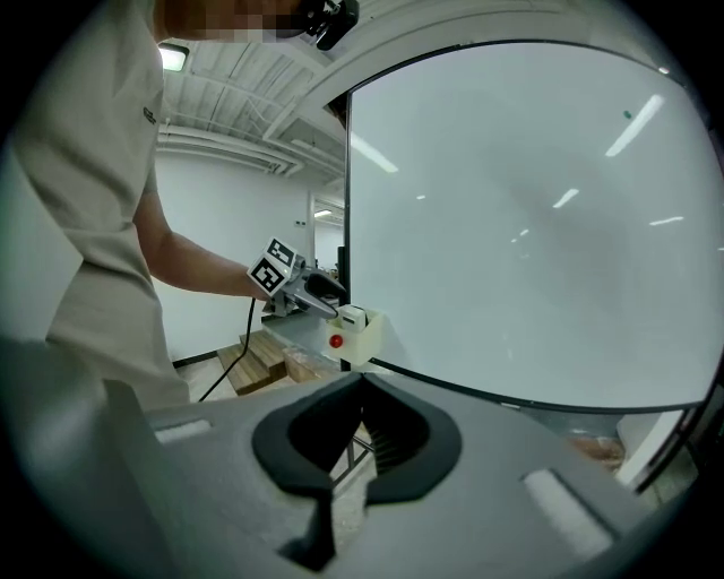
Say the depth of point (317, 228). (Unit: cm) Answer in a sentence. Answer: The camera depth at point (317, 228) is 348.7 cm.
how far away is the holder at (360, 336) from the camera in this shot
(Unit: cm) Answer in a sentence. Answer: Relative to the camera, the holder at (360, 336) sits at a depth of 35.4 cm.
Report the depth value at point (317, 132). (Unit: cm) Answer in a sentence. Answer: Point (317, 132) has a depth from the camera of 170.9 cm.
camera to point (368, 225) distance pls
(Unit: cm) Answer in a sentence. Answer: The distance between the lens and point (368, 225) is 42.5 cm.
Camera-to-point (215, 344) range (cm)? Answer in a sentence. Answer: Point (215, 344) has a depth from the camera of 172.5 cm.
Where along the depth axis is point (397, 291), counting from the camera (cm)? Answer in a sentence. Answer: Point (397, 291) has a depth from the camera of 40.0 cm.
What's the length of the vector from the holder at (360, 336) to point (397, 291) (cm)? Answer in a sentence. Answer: The 3D distance between the holder at (360, 336) and point (397, 291) comes to 13.8 cm.
